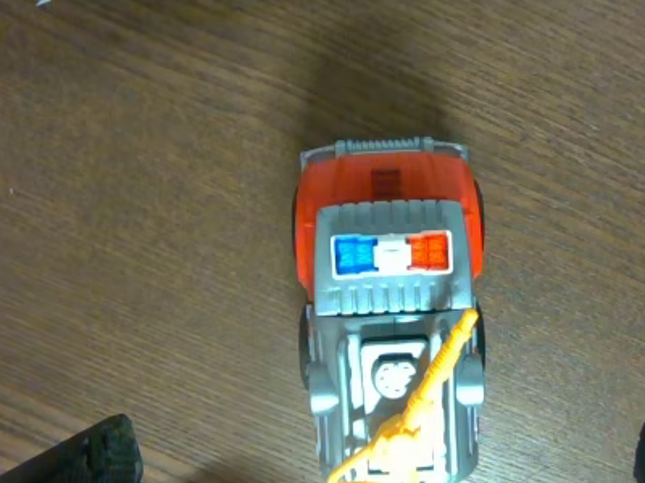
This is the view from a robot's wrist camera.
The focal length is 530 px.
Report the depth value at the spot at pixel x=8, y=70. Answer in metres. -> The spot at pixel x=8, y=70 sits about 0.211 metres away.
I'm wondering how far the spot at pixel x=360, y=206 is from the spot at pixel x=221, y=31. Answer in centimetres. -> My estimate is 10.6 centimetres.
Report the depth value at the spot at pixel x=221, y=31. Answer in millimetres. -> The spot at pixel x=221, y=31 sits about 202 millimetres away.
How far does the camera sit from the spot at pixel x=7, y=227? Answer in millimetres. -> Its depth is about 216 millimetres.
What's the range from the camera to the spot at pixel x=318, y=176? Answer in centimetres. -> Roughly 16.0 centimetres.
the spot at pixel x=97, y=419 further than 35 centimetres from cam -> Nope.
